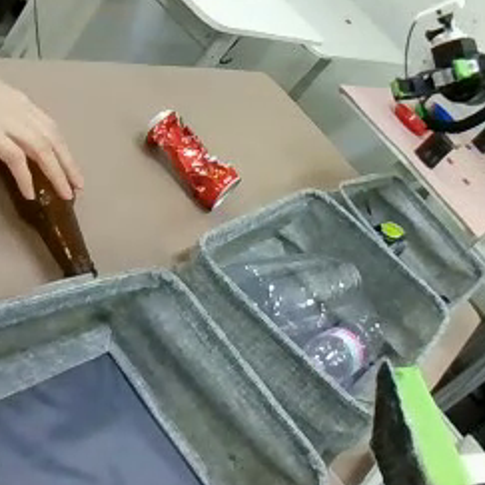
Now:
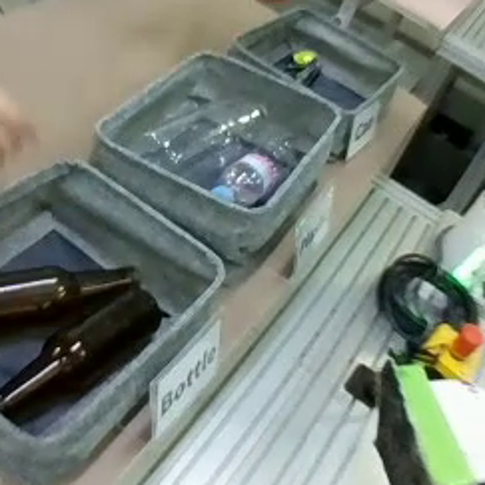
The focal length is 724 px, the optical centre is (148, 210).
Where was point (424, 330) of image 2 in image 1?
out of view
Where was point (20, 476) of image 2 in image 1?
out of view
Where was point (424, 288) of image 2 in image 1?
out of view
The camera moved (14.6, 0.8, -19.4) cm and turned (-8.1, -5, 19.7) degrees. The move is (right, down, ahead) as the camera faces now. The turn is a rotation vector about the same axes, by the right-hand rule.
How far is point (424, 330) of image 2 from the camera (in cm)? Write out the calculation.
In image 1: out of view, so can't triangulate
Depth by eye ≈ 99.0 cm
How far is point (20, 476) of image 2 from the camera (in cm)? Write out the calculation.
In image 1: out of view, so can't triangulate
Depth by eye ≈ 55.0 cm
